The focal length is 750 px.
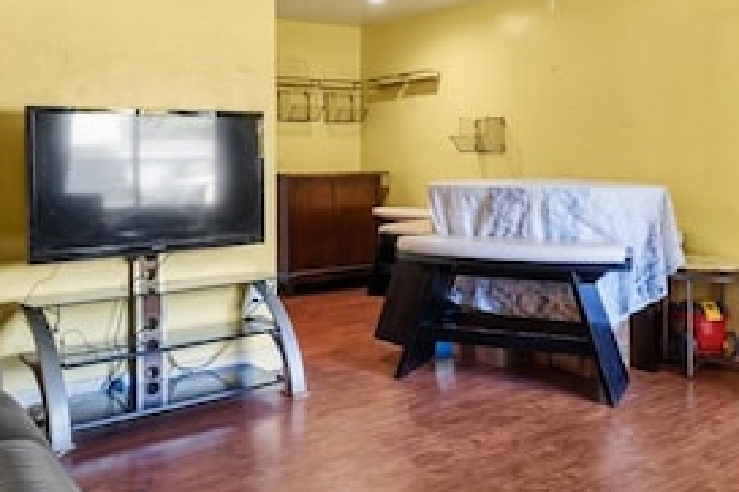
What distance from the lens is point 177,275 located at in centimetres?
398

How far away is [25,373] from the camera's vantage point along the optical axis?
365cm

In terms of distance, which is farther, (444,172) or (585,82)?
(444,172)

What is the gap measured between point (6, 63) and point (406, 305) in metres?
2.41

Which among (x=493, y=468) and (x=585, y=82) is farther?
(x=585, y=82)

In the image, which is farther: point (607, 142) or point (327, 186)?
point (327, 186)

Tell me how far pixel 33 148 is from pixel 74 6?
2.70 ft

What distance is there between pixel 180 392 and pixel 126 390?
0.26 meters

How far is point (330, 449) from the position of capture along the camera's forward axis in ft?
10.5

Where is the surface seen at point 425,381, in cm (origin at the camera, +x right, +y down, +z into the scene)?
(31, 71, 409)

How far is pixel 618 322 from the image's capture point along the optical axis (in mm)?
3782

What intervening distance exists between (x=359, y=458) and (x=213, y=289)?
1358 mm

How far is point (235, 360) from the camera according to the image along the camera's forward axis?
4.21m

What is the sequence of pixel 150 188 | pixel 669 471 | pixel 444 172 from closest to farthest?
pixel 669 471 < pixel 150 188 < pixel 444 172

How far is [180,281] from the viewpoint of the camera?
3777mm

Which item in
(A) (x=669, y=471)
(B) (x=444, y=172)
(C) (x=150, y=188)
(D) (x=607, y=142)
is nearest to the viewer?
(A) (x=669, y=471)

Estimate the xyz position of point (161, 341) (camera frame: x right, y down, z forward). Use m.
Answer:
(-0.96, 0.43, 3.65)

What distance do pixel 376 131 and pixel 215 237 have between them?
3.84m

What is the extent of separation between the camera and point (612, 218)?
3.81 metres

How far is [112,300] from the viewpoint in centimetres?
363

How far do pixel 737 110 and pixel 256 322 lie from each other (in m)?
3.00

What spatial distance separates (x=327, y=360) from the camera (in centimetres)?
458

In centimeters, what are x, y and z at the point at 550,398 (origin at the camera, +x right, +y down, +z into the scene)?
(92, 74, 379)
